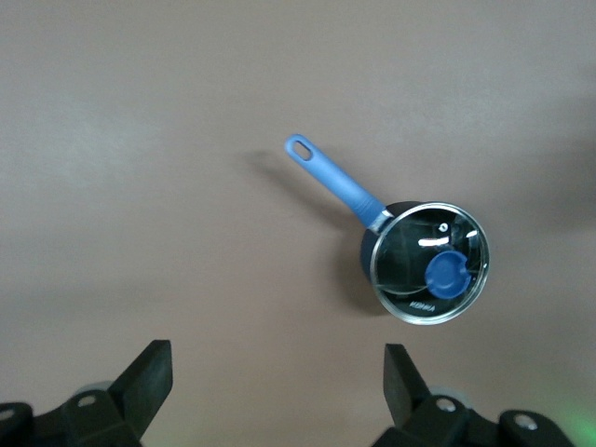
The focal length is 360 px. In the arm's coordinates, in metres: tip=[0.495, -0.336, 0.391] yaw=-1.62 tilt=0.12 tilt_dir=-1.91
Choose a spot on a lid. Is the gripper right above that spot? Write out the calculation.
Lid: at (429, 265)
Spot straight below the gripper: (265, 237)
Offset right in the picture ≈ 0.207 m
Offset up in the picture ≈ -0.026 m
Picture right, in the arm's axes = (cos(yaw), sin(yaw)) = (cos(-1.62), sin(-1.62)) = (-0.049, -0.999)
Picture up, in the arm's axes = (-sin(yaw), cos(yaw)) = (0.999, -0.049)
Move = offset right × picture right + offset up × picture up = 0.207 × (-0.049, -0.999) + (-0.026) × (0.999, -0.049) = (-0.036, -0.206) m
New position = tip + move = (0.495, -0.336) + (-0.036, -0.206) = (0.459, -0.542) m
Length of the move = √((-0.036)² + (-0.206)²) = 0.209 m
Lined up (within 0.02 m)? 0.209 ≥ 0.02, so no
